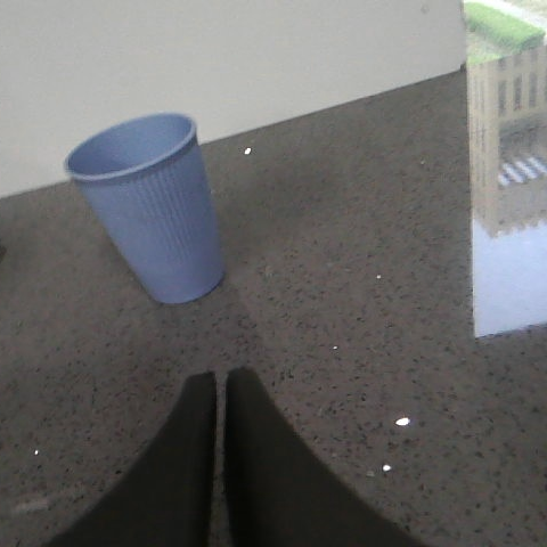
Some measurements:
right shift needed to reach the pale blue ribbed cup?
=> no
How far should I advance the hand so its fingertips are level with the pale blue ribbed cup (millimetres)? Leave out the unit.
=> 194
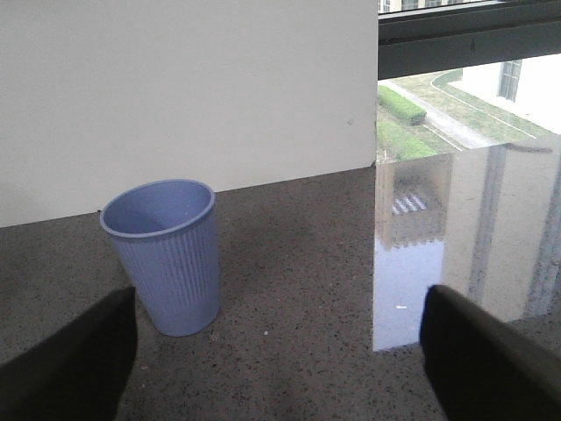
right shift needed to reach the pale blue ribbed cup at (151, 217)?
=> no
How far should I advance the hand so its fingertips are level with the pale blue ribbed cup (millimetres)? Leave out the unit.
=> 224
